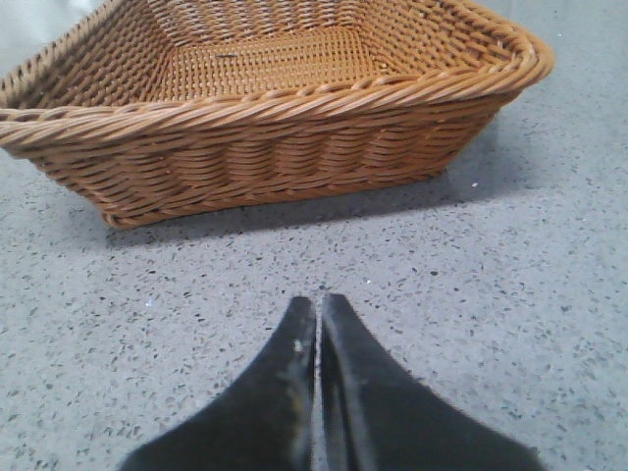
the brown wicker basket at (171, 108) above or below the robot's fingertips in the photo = above
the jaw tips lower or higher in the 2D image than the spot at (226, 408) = higher
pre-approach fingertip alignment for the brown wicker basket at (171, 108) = left 5 centimeters, up 5 centimeters
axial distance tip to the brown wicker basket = 8 centimeters
